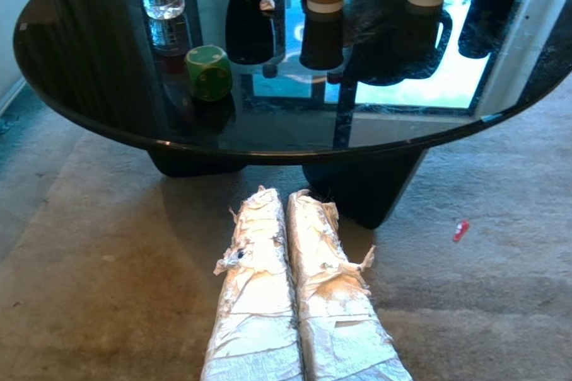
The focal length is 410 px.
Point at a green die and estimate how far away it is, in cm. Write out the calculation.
Location: (206, 60)
Endpoints: (203, 46), (214, 100)
Size in the image = sqrt((214 - 203)**2 + (100 - 46)**2) = 55 px
Real size ~ 6.6 cm
Distance = focal length * real size / size in the image = 410 * 6.6 / 55 = 49.2 cm
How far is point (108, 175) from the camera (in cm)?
109.4
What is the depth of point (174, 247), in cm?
92.9
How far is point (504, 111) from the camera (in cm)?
47.2
